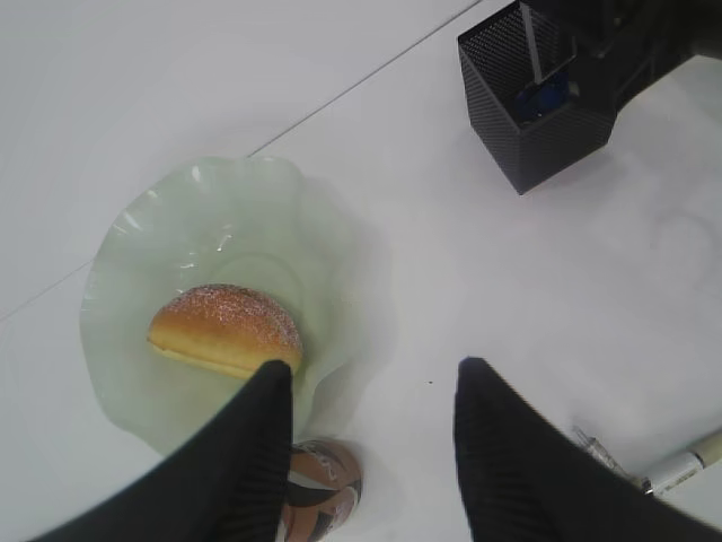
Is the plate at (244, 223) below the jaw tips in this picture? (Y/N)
N.
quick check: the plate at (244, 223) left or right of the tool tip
My answer: left.
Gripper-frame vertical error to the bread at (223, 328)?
Go 108 mm down.
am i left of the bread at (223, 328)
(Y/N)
N
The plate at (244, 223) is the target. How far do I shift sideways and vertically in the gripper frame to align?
Move 98 mm left and 64 mm down.
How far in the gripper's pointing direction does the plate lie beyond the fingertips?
Roughly 320 mm.
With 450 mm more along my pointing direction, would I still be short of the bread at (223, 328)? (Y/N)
N
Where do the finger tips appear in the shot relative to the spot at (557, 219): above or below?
The finger tips appear below the spot at (557, 219) in the shot.
